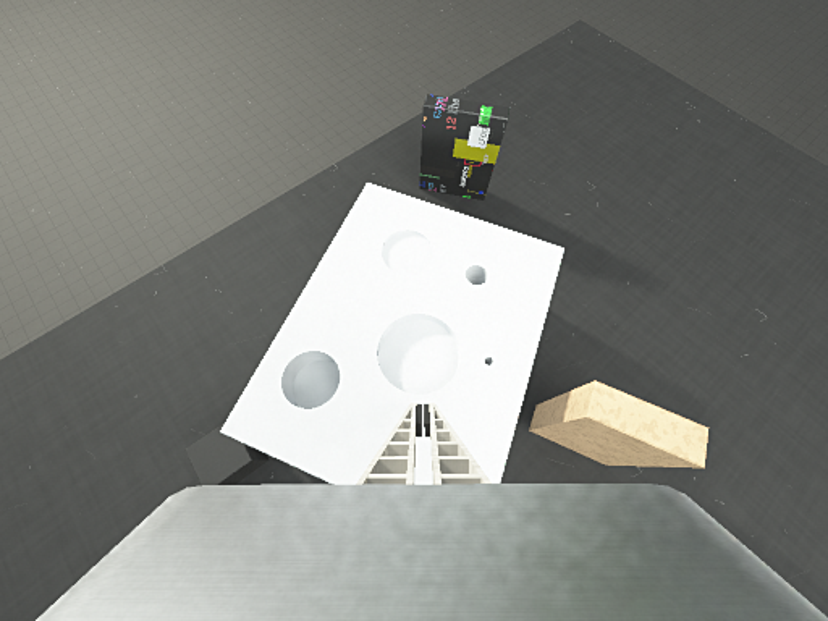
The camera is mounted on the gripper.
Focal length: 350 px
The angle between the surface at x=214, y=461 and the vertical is 90 degrees.
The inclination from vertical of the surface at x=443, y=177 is 0 degrees.
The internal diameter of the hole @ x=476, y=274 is 1.4 centimeters.
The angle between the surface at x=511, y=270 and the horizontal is 0 degrees.
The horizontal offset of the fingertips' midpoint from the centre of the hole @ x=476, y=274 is 9.2 centimeters.
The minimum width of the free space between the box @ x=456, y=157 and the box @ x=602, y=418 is 19.1 centimeters.
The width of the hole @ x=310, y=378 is 3.2 centimeters.
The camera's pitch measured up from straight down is 23 degrees.
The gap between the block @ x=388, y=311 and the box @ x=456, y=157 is 7.2 centimeters.
